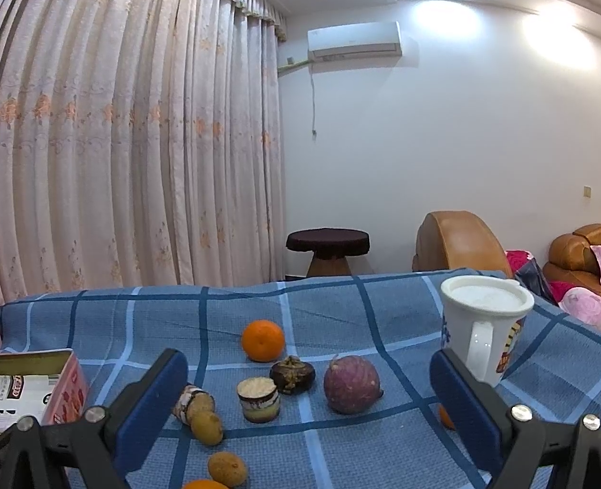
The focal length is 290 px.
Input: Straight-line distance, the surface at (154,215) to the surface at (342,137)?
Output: 68.9 in
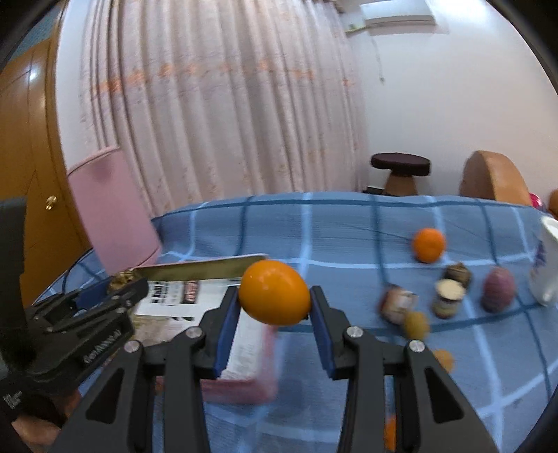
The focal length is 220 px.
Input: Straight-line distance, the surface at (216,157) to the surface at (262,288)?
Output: 46.3 in
